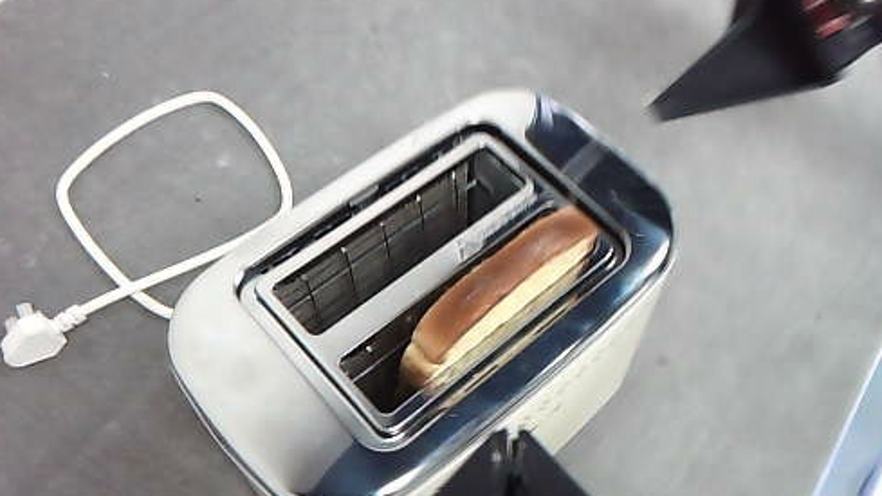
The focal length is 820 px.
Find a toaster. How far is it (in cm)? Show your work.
Location: (289, 336)
Opposite edges: (227, 454), (652, 183)
Span in pixels = sqrt((652 - 227)^2 + (454 - 183)^2) = 504 px
True span ≈ 25.0 cm
Distance = focal length * true span / span in pixels = 820 * 25.0 / 504 = 40.7 cm
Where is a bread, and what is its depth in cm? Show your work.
Location: (538, 258)
Opposite edges: (401, 366), (590, 220)
Span in pixels = sqrt((590 - 401)^2 + (366 - 220)^2) = 239 px
True span ≈ 11.0 cm
Distance = focal length * true span / span in pixels = 820 * 11.0 / 239 = 37.7 cm
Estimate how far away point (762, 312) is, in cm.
61.5
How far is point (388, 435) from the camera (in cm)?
35.8
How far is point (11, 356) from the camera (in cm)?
55.2
